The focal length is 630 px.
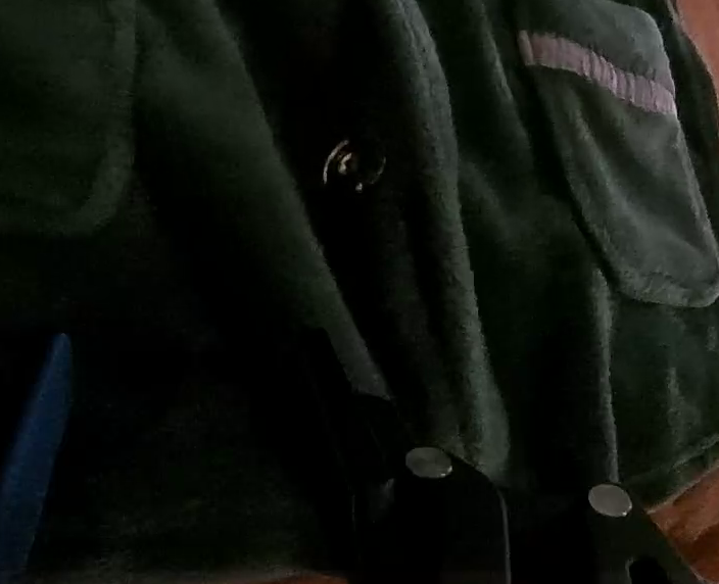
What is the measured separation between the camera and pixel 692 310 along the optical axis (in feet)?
0.819

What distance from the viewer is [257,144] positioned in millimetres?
140

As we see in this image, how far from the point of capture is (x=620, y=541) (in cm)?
8.0

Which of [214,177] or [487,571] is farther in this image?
[214,177]

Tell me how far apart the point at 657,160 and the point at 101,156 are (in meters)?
0.217

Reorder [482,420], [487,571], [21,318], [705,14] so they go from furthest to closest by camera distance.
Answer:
[705,14]
[482,420]
[21,318]
[487,571]

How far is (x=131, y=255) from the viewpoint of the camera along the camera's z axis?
13.2 cm

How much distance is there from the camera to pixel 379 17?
0.160 metres

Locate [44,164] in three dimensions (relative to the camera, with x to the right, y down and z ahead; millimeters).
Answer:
(-65, -26, 119)

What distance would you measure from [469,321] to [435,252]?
0.020m

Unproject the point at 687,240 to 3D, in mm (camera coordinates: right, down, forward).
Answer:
(146, -15, 251)

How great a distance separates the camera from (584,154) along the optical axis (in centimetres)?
21.0

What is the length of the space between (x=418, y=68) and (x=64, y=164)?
0.308 ft

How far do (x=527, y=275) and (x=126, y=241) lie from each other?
123mm

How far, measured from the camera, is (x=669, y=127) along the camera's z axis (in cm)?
24.9

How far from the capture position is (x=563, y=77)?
210 millimetres

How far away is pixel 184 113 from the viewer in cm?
13.4

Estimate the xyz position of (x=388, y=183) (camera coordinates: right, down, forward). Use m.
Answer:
(0.008, -0.027, 0.162)

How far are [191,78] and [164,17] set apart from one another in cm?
1.9

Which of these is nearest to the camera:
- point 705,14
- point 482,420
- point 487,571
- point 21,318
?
point 487,571

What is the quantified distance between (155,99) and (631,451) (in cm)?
20.5

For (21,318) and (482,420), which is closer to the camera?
(21,318)
